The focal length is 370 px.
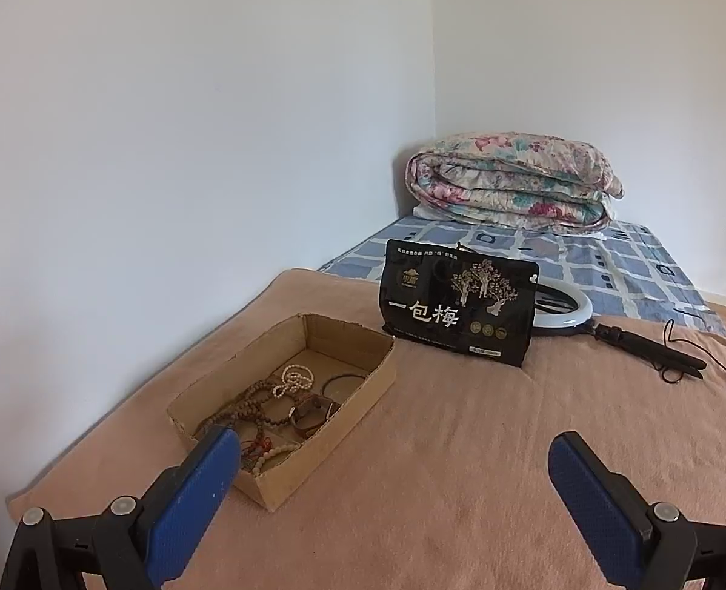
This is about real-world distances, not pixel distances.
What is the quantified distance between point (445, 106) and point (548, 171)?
0.714m

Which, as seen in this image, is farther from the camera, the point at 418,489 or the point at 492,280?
the point at 492,280

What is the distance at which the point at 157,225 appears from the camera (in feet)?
1.681

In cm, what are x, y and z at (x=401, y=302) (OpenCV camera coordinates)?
(5.8, 1.1, 56.4)

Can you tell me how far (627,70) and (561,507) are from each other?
168.9cm

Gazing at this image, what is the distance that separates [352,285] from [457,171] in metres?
0.656

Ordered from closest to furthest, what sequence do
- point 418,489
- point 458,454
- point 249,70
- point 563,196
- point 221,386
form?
point 418,489, point 458,454, point 221,386, point 249,70, point 563,196

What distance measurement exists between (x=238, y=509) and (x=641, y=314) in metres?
0.779

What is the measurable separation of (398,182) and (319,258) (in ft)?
1.761

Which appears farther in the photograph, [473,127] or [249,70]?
[473,127]

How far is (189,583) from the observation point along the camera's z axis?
23.3 cm

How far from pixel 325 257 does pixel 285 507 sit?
0.711 meters

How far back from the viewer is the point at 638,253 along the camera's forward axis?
3.166 ft

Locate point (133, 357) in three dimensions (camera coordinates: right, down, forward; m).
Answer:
(-0.360, 0.090, 0.497)

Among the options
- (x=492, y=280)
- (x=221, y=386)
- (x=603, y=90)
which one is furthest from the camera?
(x=603, y=90)

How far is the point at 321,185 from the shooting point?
893mm

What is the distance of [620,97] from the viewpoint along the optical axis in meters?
1.141

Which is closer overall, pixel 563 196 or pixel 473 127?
pixel 563 196

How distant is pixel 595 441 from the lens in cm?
34.3

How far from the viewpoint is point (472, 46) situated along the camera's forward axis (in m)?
1.342

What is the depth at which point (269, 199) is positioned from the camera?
73.8cm

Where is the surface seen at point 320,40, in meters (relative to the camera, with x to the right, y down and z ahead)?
(-0.115, -0.620, 0.755)

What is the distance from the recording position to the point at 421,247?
543 millimetres
